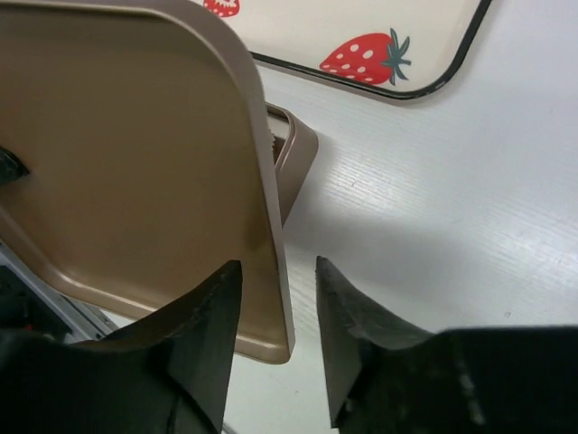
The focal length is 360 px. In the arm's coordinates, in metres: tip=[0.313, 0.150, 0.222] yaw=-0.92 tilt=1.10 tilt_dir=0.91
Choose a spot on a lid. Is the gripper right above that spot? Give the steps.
Lid: at (133, 113)
Where the gripper would land: (380, 271)
Offset right in the image ≈ -0.029 m
Offset up in the image ≈ 0.051 m
Image right, in the arm's axes = (cos(yaw), sin(yaw)) = (cos(-0.92), sin(-0.92)) = (0.606, -0.796)
Image up, in the arm's axes = (-sin(yaw), cos(yaw)) = (0.796, 0.606)
Move = offset right × image right + offset up × image up = -0.029 × (0.606, -0.796) + 0.051 × (0.796, 0.606) = (0.023, 0.054) m
Target = tip + move = (0.313, 0.150) + (0.023, 0.054) = (0.336, 0.204) m
Length of the move = √(0.023² + 0.054²) = 0.059 m
Lined up (within 0.02 m)? 0.059 ≥ 0.02, so no
